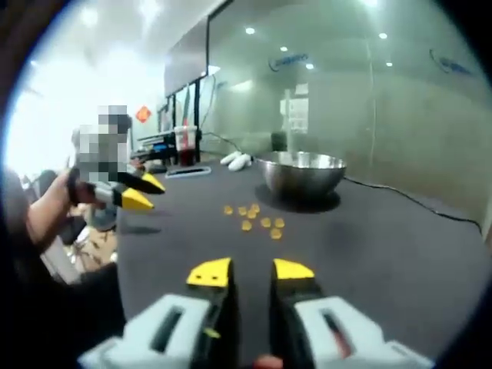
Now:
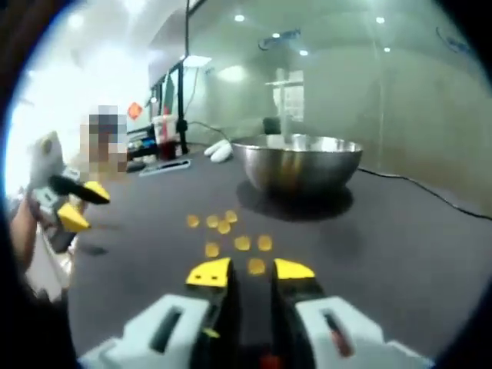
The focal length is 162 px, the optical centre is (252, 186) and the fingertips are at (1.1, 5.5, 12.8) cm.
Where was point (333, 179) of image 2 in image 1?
[324, 186]
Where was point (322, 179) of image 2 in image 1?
[317, 186]
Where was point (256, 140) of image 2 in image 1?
[271, 156]
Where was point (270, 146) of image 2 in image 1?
[281, 162]
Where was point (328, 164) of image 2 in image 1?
[322, 177]
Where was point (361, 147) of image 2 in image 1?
[346, 164]
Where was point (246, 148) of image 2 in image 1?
[267, 163]
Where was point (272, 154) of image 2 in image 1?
[284, 169]
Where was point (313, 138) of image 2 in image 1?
[313, 155]
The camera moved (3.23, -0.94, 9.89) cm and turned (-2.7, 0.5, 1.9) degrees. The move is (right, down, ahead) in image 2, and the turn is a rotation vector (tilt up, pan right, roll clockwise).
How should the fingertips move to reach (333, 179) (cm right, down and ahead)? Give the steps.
Same point in image 1: (324, 186)
Lens distortion: small
With the camera's turn undone = (324, 186) rotated by (2.7, -0.5, -1.9) degrees = (322, 176)
Disparity in x = 322 - 333 = -11 px
Pixels from centre = 322 - 252 = 70 px
Depth = (focal length * move right - pixels from centre * move ahead) / disparity = (162 * 3.23 - 70 * 9.89) / (-11) = (523.26 - 692.3) / (-11) = -169.04 / (-11) = 15.4 cm
Right of the camera ≈ 8.4 cm
Down from the camera ≈ -0.7 cm
Offset = (right, down, depth) - fingertips = (8.4, -0.7, 15.4) - (1.1, 5.5, 12.8) = (7.3, -6.2, 2.6) cm
Between the fingers? no
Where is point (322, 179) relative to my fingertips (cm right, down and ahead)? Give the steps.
Same point in image 1: (317, 186)
Lens distortion: small
With the camera's turn undone = (317, 186) rotated by (2.7, -0.5, -1.9) degrees = (315, 176)
Disparity in x = 315 - 322 = -7 px, too small to triangulate
Depth by eye ≈ 15.6 cm
Right of the camera ≈ 7.2 cm
Down from the camera ≈ -0.7 cm
Offset = (right, down, depth) - fingertips = (7.2, -0.7, 15.6) - (1.1, 5.5, 12.8) = (6.1, -6.2, 2.8) cm
Between the fingers? no
